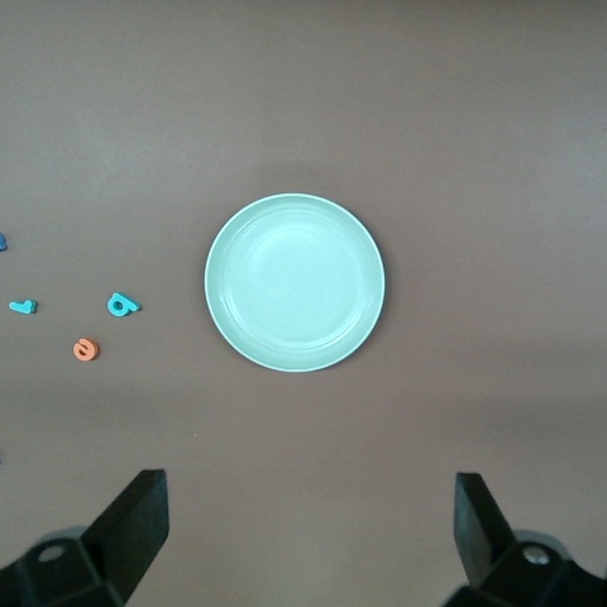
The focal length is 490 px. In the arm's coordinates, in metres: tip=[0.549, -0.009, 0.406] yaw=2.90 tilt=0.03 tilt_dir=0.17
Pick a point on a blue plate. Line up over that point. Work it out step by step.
Blue plate: at (292, 271)
Going straight down, the gripper lands at: (345, 312)
Gap right in the image: about -0.060 m
Gap up in the image: about 0.048 m
Image right, in the arm's axes = (cos(yaw), sin(yaw)) = (cos(2.90), sin(2.90)) = (-0.971, 0.239)
Image up, in the arm's axes = (-sin(yaw), cos(yaw)) = (-0.239, -0.971)
Move = gap right * image right + gap up * image up = -0.060 * (-0.971, 0.239) + 0.048 * (-0.239, -0.971) = (0.047, -0.061) m
Goal = tip + move = (0.549, -0.009) + (0.047, -0.061) = (0.596, -0.070) m
Length of the move = sqrt(0.047^2 + (-0.061)^2) = 0.077 m
Lined up already (within 0.02 m)? 0.077 >= 0.02, so no
